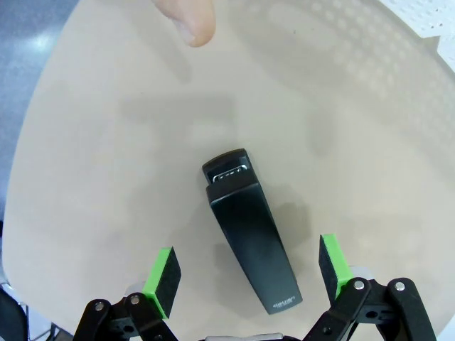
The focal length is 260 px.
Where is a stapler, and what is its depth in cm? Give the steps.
Location: (250, 235)
Edge pixels: (228, 242), (274, 223)
Apparent size = sqrt((274 - 228)**2 + (242 - 223)**2) = 50 px
Actual size ~ 2.6 cm
Depth = focal length * actual size / apparent size = 260 * 2.6 / 50 = 13.5 cm
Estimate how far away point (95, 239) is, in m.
0.186
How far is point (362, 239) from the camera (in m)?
0.200
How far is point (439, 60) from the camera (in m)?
0.172
